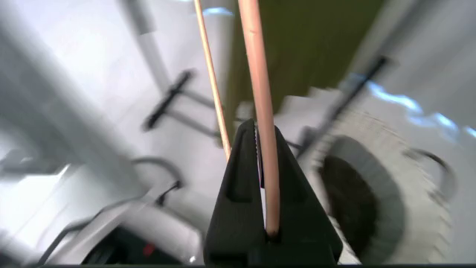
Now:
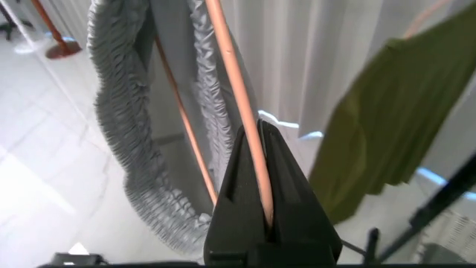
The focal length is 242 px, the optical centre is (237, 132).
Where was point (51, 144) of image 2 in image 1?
out of view
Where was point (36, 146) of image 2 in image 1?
out of view
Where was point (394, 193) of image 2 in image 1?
[331, 96]
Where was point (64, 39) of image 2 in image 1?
out of view
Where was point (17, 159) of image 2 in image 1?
out of view
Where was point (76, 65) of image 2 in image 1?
out of view
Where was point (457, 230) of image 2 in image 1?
[362, 123]
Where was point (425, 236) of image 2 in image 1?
[334, 128]
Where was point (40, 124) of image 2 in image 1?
out of view
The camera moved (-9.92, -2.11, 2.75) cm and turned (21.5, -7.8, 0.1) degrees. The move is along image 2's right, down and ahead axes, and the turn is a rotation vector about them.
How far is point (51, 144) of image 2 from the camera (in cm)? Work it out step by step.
In image 1: out of view, so can't triangulate
Depth by eye ≈ 162.4 cm
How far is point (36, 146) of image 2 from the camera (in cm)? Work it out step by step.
In image 1: out of view, so can't triangulate
Depth by eye ≈ 161.2 cm
